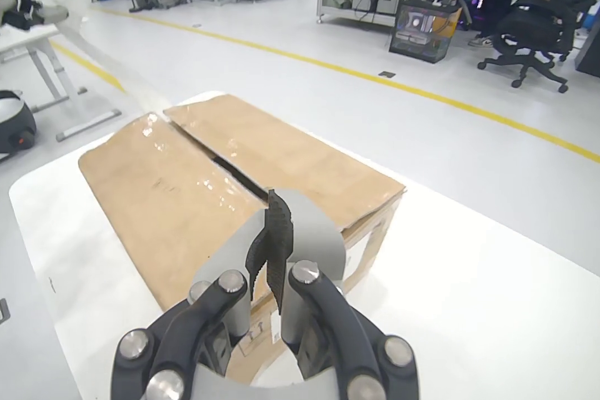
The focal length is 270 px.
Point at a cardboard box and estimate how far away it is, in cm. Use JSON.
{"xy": [176, 187], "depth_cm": 27.8}
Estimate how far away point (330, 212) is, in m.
0.23
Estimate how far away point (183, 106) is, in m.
0.38
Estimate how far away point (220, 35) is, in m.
3.19
